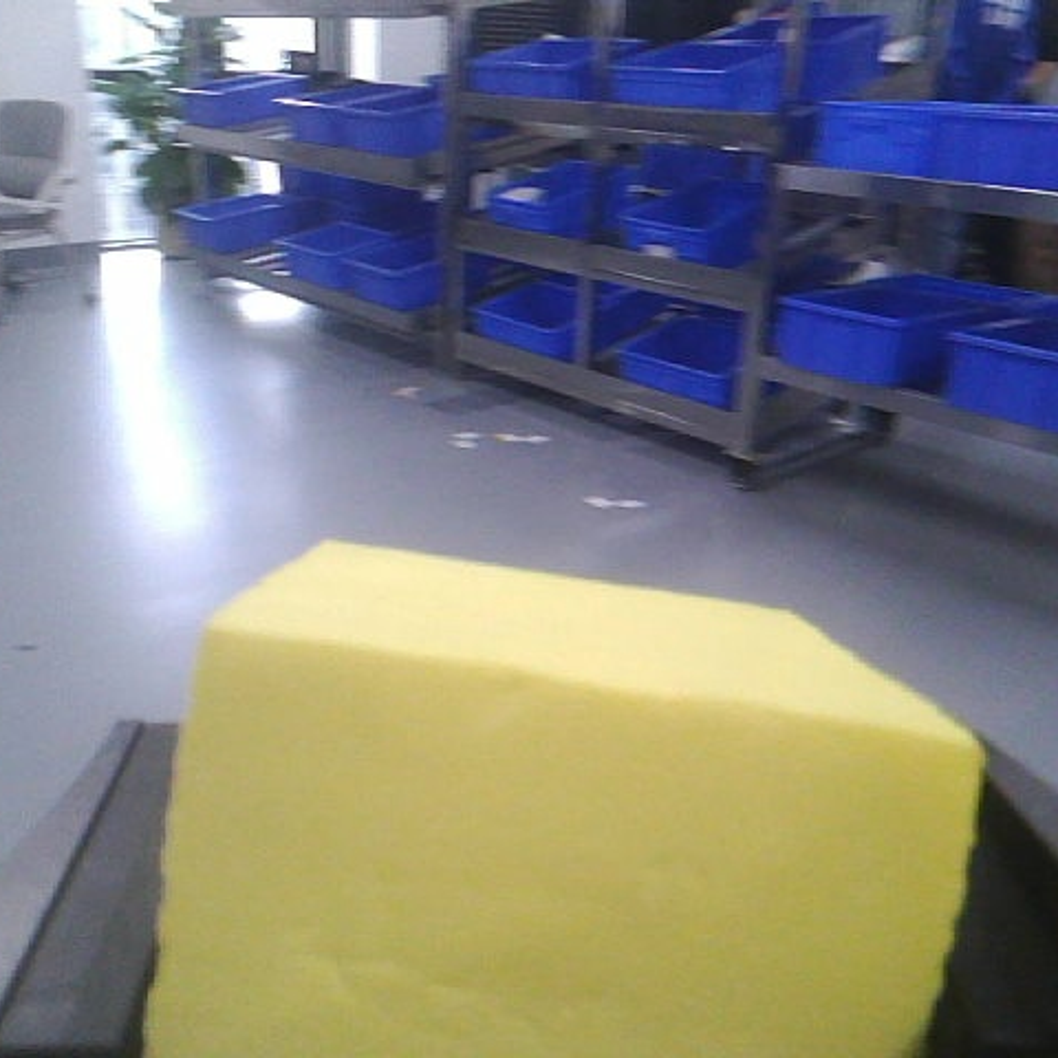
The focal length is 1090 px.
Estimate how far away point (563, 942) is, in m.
0.079
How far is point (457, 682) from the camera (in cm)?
7.8
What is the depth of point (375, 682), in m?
0.078
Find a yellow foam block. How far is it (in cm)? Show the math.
Position in the image: (552, 814)
Edge pixels: (173, 792), (966, 878)
Span in the image = √((966 − 173)² + (878 − 792)²) = 798 px
True span ≈ 6.0 cm
Distance from the camera = focal length × true span ÷ span in the image = 1090 × 6.0 ÷ 798 = 8.2 cm
